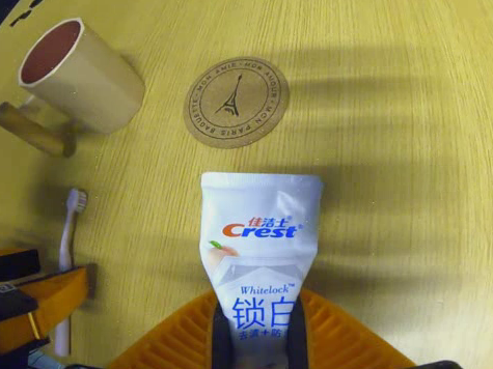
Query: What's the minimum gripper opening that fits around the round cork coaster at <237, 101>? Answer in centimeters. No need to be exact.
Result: 9 centimeters
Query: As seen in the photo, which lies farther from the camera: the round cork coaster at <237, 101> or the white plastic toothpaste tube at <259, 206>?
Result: The round cork coaster
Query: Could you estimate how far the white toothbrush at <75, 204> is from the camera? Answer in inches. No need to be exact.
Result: 11 inches
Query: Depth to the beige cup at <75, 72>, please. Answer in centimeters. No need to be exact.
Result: 23 centimeters
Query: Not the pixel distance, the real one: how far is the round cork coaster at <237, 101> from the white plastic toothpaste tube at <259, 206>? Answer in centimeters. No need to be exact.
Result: 16 centimeters
